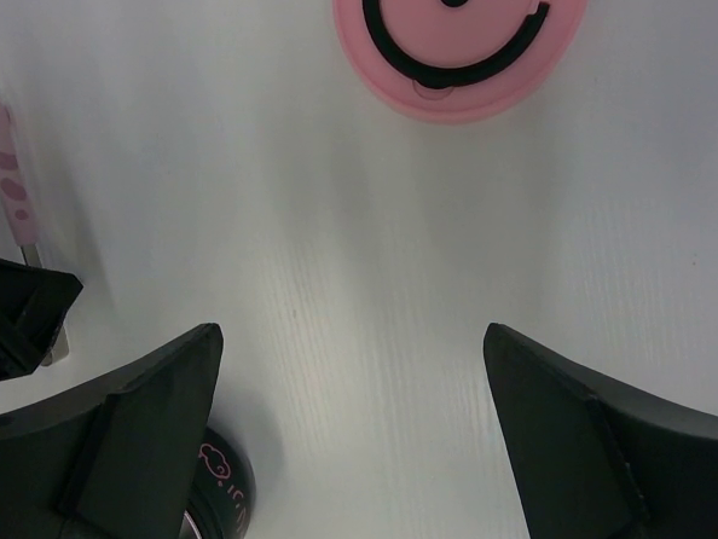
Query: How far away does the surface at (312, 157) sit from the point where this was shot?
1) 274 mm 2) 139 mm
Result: 1
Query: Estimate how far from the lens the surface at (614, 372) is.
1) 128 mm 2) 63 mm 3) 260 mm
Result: 3
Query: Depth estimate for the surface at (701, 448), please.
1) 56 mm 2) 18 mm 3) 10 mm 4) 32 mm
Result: 1
